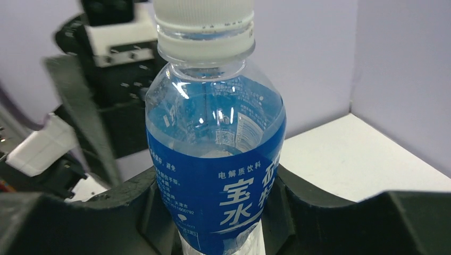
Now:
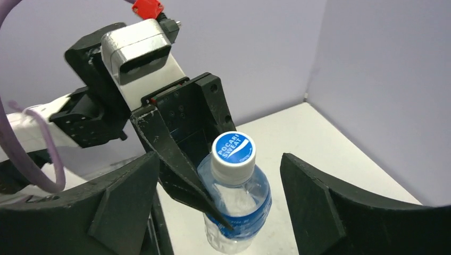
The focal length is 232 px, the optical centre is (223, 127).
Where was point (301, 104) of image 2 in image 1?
[347, 115]
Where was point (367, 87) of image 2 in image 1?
[421, 87]
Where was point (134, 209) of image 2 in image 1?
on the gripper
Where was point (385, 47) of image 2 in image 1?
[436, 36]
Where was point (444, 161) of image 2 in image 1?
out of view
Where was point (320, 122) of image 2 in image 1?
[369, 134]
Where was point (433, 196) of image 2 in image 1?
out of view
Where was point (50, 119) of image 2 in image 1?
moved
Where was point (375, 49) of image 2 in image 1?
[423, 41]
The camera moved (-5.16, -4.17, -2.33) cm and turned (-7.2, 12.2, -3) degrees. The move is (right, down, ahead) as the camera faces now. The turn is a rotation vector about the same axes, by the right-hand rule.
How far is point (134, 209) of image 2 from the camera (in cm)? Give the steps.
Match in image 1: it moves with the camera, so can't triangulate
Depth: about 10.7 cm
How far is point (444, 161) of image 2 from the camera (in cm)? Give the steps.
Match in image 1: out of view, so can't triangulate
Depth: about 57.9 cm
